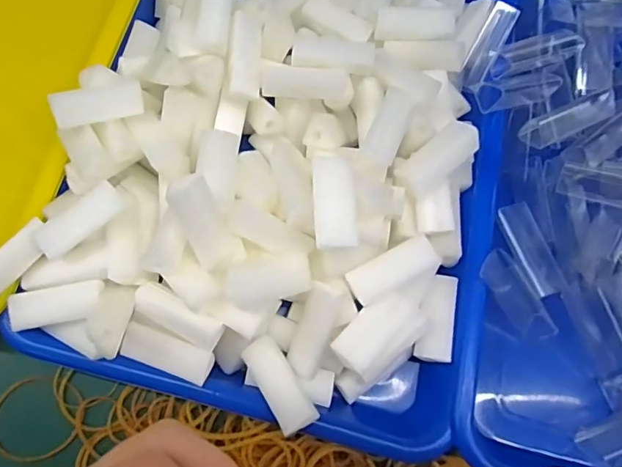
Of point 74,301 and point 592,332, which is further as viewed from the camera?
point 592,332

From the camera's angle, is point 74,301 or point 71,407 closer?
point 74,301

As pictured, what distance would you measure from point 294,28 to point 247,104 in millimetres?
68

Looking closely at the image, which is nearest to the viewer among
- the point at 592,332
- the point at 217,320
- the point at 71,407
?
the point at 217,320

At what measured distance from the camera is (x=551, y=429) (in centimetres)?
29.4

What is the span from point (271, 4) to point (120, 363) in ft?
0.695

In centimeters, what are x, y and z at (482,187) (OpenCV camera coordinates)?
(9.7, -2.8, 30.2)

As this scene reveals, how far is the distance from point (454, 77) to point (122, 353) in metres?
0.263

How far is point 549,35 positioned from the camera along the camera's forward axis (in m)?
0.333

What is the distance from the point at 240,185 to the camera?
25.2 cm

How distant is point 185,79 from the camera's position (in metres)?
0.252

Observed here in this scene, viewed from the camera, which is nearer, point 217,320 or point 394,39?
point 217,320

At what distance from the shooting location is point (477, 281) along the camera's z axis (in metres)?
0.282

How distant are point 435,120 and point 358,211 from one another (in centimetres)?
8.9

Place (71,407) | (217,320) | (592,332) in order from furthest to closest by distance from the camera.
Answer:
(592,332) → (71,407) → (217,320)

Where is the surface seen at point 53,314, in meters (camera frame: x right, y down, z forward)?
(-0.129, 0.040, 0.239)

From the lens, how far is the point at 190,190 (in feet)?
0.711

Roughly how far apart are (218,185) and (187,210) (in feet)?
0.103

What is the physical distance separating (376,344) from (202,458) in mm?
107

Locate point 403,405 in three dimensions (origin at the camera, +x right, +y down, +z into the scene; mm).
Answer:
(48, 93, 286)

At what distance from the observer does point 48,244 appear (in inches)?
9.15

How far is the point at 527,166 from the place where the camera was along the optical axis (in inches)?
12.62

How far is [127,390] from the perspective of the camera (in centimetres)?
26.9
